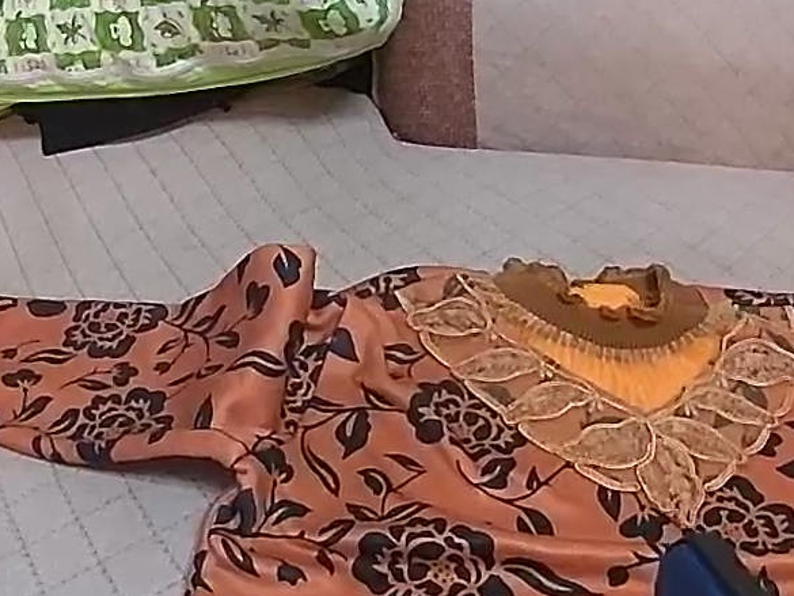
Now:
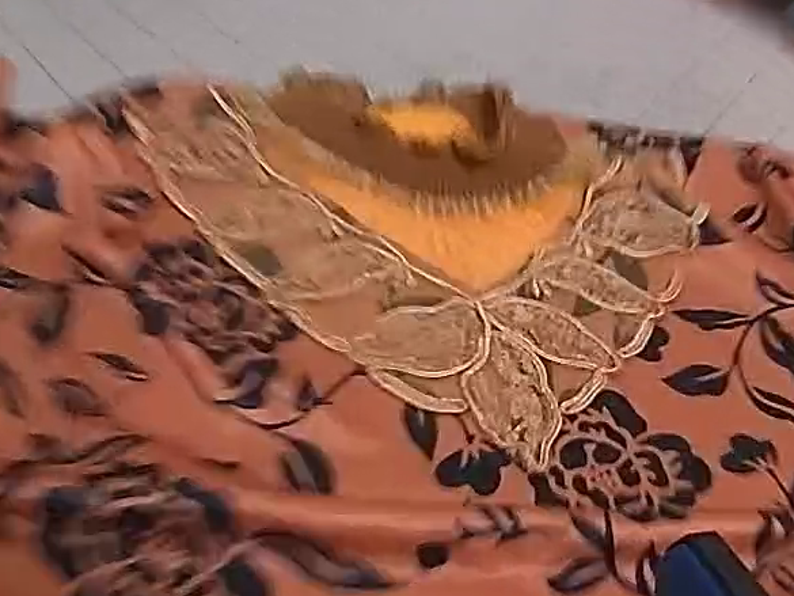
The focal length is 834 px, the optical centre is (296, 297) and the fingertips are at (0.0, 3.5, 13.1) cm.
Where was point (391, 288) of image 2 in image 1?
[588, 412]
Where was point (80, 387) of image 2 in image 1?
[377, 474]
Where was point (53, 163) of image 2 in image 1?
[349, 326]
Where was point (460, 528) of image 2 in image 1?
[637, 557]
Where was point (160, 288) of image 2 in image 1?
[431, 411]
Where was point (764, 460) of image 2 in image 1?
out of view
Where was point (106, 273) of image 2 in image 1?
[389, 401]
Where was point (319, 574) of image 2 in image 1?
[544, 588]
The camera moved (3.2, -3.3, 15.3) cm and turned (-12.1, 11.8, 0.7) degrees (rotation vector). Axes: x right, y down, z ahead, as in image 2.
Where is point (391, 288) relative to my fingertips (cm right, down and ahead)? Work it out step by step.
Same point in image 1: (588, 412)
Lens distortion: too large to triangulate
Depth by eye ≈ 34.1 cm
Right of the camera = (x - centre x) · depth / focal length = (391 - 296) · 34.1 / 834 = 3.9 cm
Down from the camera = (y - centre y) · depth / focal length = (288 - 297) · 34.1 / 834 = -0.4 cm
From the fingertips = (right, down, depth) - fingertips = (3.9, -0.4, 34.1) - (0.0, 3.5, 13.1) = (3.9, -3.9, 21.0) cm
Would the fingertips close on that exact spot? no
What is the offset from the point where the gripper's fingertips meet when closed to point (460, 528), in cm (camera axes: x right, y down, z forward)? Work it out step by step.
Same point in image 1: (637, 557)
Lens distortion: too large to triangulate
Depth by eye ≈ 26.0 cm
Right of the camera ≈ 5.3 cm
Down from the camera ≈ 7.5 cm
From the fingertips = (right, down, depth) - fingertips = (5.3, 7.5, 26.0) - (0.0, 3.5, 13.1) = (5.3, 4.0, 12.9) cm
Would the fingertips close on that exact spot? no
